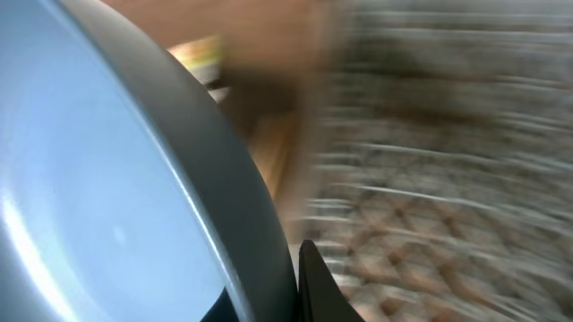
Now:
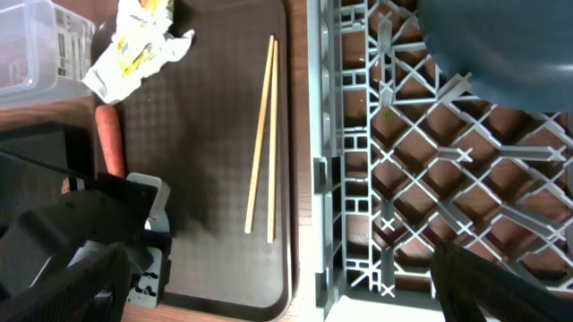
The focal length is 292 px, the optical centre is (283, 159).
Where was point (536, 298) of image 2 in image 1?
on the gripper
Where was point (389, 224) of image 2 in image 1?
moved
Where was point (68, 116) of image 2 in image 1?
hidden
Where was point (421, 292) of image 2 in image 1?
on the gripper
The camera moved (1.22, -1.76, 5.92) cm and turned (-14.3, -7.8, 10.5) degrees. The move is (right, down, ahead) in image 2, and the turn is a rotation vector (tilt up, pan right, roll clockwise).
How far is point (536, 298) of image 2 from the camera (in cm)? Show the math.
Same point in image 1: it moves with the camera, so can't triangulate
Depth: about 4.3 cm
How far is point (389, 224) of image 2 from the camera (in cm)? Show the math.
Same point in image 1: it moved, so can't triangulate
Depth: about 8.2 cm
